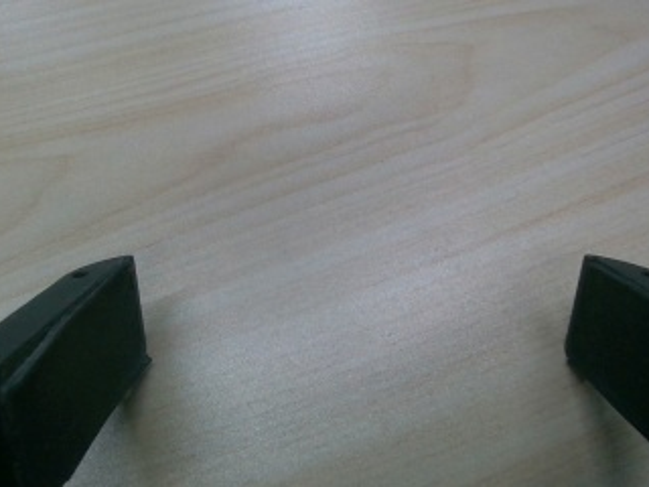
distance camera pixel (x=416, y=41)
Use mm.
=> Estimated at 147 millimeters.
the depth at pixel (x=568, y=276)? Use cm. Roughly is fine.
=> I'd say 11 centimeters.
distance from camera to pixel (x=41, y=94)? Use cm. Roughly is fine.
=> 13 centimeters.
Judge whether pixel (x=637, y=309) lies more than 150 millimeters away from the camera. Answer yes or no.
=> No.
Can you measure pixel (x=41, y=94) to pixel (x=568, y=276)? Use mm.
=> Approximately 159 millimeters.
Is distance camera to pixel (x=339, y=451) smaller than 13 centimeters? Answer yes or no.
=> Yes.
